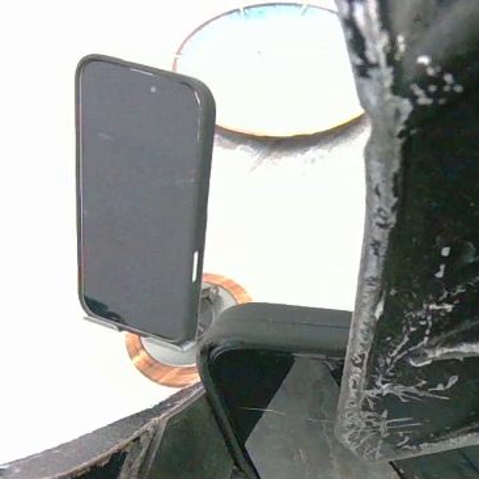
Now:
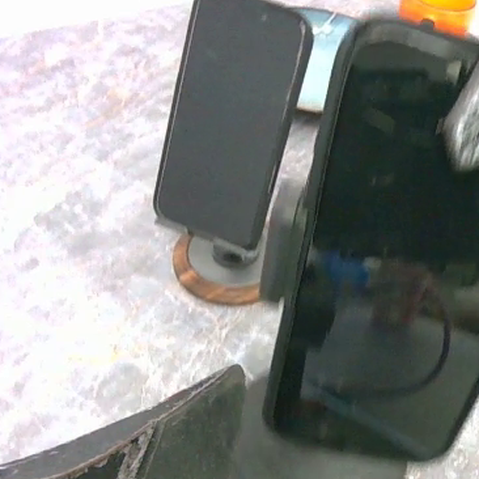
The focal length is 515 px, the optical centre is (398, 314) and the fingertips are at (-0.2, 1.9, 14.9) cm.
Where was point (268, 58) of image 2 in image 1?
[167, 134]
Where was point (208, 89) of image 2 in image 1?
[112, 175]
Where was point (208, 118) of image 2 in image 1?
[117, 207]
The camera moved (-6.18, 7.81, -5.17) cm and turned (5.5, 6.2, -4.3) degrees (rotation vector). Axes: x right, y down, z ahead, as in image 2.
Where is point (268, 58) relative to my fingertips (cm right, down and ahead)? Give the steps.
Match in image 1: (167, 134)
Lens distortion: small
Without the rotation = (167, 134) rotated by (-5.5, -6.2, 4.3) degrees = (118, 161)
Parallax in x = 118 - 268 = -150 px
Pixels from centre = 118 - 398 = -280 px
Depth = (focal length * move right - pixels from centre * move ahead) / parallax = (515 * (-6.18) - (-280) * (-5.17)) / (-150) = (-3182.7 - 1447.6) / (-150) = -4630.3 / (-150) = 30.9 cm
Right of the camera ≈ -7.9 cm
Down from the camera ≈ -15.6 cm
Offset = (right, down, depth) - fingertips = (-7.9, -15.6, 30.9) - (-0.2, 1.9, 14.9) = (-7.7, -17.5, 16.0) cm
If I closed now, would that point be between the fingertips? no
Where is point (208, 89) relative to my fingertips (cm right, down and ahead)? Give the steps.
Match in image 1: (112, 175)
Lens distortion: small
Without the rotation = (112, 175) rotated by (-5.5, -6.2, 4.3) degrees = (53, 195)
Parallax in x = 53 - 208 = -155 px
Pixels from centre = 53 - 398 = -345 px
Depth = (focal length * move right - pixels from centre * move ahead) / parallax = (515 * (-6.18) - (-345) * (-5.17)) / (-155) = (-3182.7 - 1783.65) / (-155) = -4966.35 / (-155) = 32.0 cm
Right of the camera ≈ -11.9 cm
Down from the camera ≈ -14.1 cm
Offset = (right, down, depth) - fingertips = (-11.9, -14.1, 32.0) - (-0.2, 1.9, 14.9) = (-11.7, -16.0, 17.1) cm
If I closed now, would that point be between the fingertips? no
